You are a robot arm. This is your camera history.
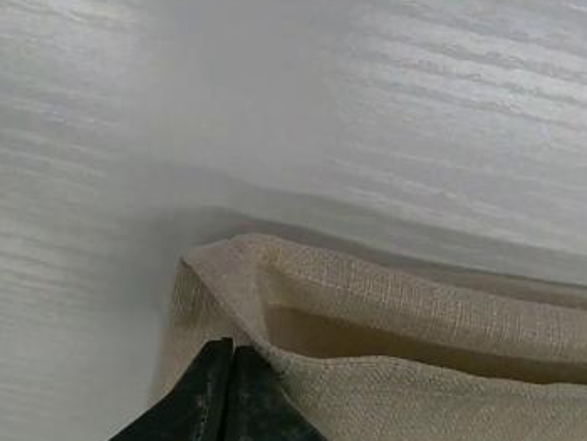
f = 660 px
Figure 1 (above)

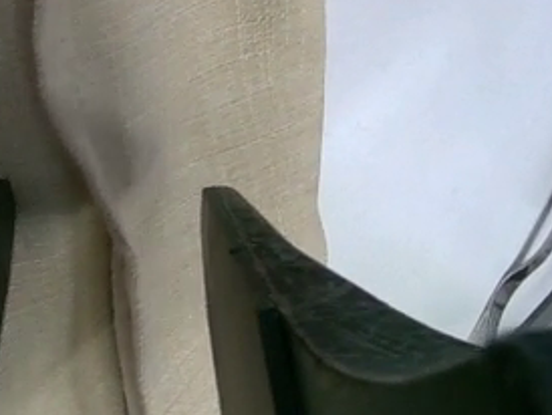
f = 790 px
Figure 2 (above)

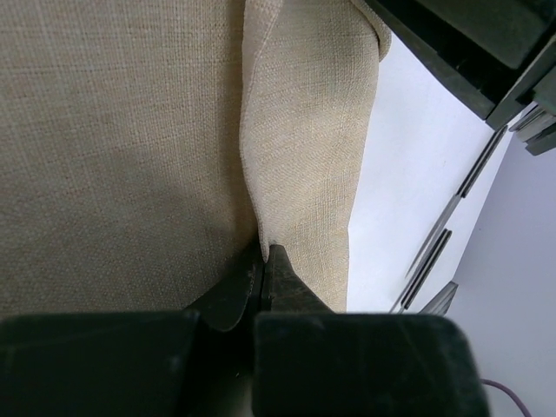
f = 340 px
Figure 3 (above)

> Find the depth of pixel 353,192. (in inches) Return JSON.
{"value_in": 6.5}
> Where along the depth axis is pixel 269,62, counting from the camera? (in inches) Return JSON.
{"value_in": 4.4}
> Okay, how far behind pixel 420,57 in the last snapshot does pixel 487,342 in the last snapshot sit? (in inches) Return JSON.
{"value_in": 21.5}
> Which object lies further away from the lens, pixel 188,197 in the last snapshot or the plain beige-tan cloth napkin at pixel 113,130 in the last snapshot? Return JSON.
{"value": "pixel 188,197 in the last snapshot"}
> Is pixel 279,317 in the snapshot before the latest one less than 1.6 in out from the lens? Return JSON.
{"value": false}
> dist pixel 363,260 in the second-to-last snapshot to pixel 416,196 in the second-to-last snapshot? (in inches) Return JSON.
{"value_in": 1.3}
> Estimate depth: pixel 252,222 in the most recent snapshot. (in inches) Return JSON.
{"value_in": 5.4}
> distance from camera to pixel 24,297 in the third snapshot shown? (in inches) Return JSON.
{"value_in": 3.5}
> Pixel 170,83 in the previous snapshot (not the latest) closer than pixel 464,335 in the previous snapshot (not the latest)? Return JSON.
{"value": true}
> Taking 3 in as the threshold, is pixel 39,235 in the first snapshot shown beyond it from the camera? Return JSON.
{"value": true}
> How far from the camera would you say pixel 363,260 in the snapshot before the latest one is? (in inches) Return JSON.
{"value_in": 11.3}
